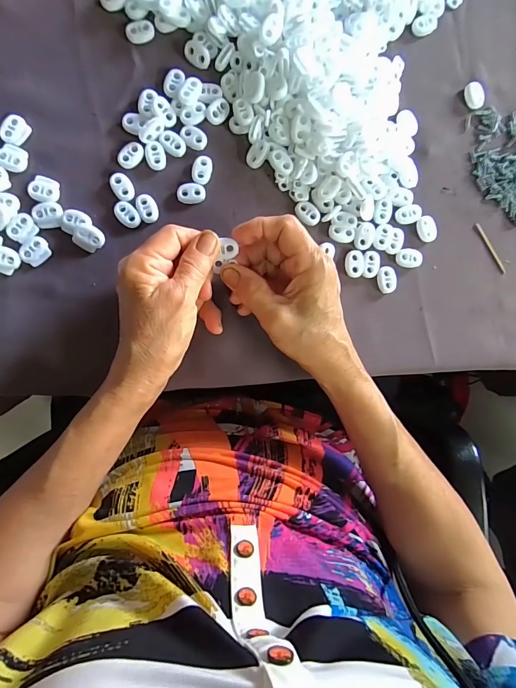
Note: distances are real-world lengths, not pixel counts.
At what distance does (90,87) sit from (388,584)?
17.79 inches

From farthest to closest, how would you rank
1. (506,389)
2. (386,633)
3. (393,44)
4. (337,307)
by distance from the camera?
(506,389)
(393,44)
(337,307)
(386,633)

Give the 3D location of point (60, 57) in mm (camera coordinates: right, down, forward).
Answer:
(-157, -228, 301)

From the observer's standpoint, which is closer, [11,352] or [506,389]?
[11,352]

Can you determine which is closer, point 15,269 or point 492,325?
point 15,269

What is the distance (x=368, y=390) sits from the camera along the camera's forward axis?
27.7 cm

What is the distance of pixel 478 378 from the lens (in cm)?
82.6

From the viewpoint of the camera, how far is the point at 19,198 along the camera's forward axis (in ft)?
0.962

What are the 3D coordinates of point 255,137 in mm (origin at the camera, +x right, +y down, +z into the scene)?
(-2, -167, 305)

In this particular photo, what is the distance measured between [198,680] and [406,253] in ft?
1.020

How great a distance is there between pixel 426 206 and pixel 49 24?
0.341 metres

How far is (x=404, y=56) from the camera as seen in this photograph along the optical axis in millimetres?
331

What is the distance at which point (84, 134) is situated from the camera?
301mm

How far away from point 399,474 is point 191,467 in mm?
156

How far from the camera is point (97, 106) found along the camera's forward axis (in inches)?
11.89

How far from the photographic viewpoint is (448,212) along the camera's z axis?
33.3 centimetres

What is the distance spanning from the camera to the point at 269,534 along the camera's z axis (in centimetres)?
24.7

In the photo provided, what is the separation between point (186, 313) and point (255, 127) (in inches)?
6.72

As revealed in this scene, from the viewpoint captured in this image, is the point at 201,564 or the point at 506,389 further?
the point at 506,389

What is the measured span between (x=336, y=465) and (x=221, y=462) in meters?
0.119

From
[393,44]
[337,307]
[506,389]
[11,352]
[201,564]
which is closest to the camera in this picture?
[201,564]

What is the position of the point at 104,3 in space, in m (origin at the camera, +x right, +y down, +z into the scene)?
(-0.122, -0.270, 0.300)

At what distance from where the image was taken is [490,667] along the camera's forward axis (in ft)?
0.763
